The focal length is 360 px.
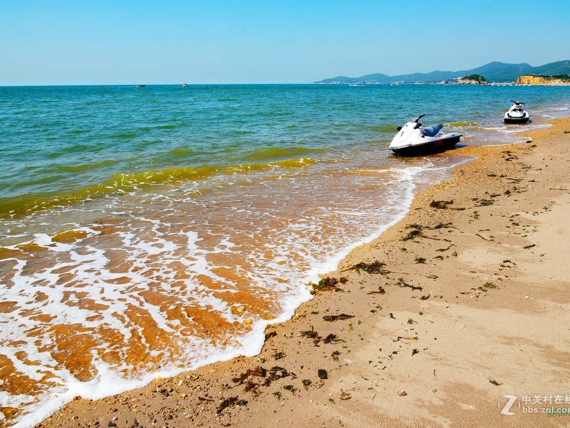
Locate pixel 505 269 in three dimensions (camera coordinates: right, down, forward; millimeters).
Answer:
(3328, 835, 5340)

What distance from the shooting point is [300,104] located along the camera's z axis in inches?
1850

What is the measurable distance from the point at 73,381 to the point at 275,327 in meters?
2.22

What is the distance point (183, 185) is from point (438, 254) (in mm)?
8798

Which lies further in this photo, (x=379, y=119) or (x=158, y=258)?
(x=379, y=119)

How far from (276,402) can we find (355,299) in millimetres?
2014

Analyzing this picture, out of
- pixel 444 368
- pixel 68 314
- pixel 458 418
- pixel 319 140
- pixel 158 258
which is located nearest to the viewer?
pixel 458 418

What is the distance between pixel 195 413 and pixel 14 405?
1843 mm

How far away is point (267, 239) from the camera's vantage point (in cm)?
727

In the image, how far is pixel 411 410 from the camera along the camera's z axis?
3066 mm

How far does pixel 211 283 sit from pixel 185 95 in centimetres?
7185

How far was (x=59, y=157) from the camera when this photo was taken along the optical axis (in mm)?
15978

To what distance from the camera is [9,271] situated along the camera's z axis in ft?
20.7

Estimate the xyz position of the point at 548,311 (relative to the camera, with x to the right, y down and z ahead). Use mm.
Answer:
(3182, 1178, 4275)

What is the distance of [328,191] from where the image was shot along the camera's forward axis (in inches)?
431

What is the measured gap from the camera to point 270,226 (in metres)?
8.01

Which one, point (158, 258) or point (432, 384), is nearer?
point (432, 384)

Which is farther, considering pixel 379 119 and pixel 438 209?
pixel 379 119

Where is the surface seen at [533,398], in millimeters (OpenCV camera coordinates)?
(2179, 1618, 3105)

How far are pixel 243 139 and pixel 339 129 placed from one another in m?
7.53

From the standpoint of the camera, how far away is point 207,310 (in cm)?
488

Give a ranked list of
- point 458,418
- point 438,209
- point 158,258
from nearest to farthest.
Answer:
1. point 458,418
2. point 158,258
3. point 438,209

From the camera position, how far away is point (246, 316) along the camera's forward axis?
4693 mm
